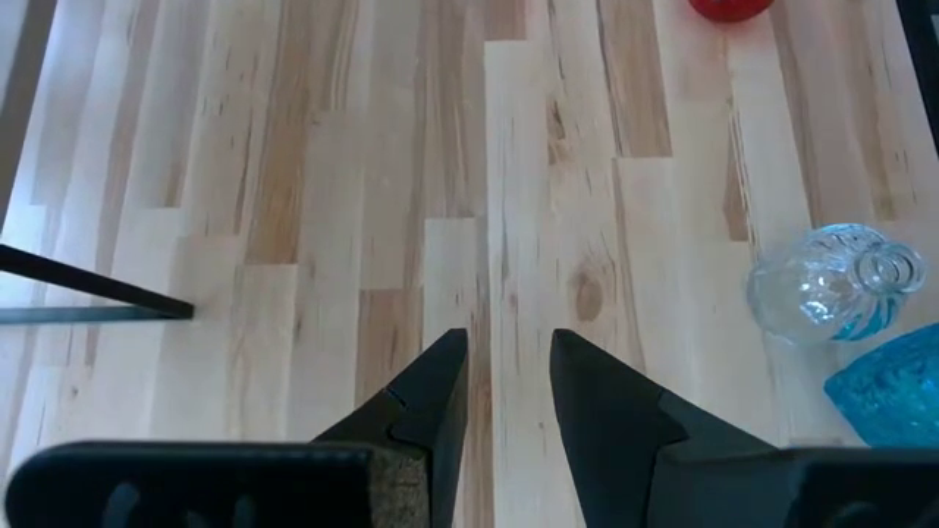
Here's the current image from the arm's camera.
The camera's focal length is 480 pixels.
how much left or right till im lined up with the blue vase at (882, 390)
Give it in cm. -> right 19.4 centimeters
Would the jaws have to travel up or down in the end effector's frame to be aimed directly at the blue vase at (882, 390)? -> down
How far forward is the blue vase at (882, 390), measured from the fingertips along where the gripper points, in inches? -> around 4.1 inches
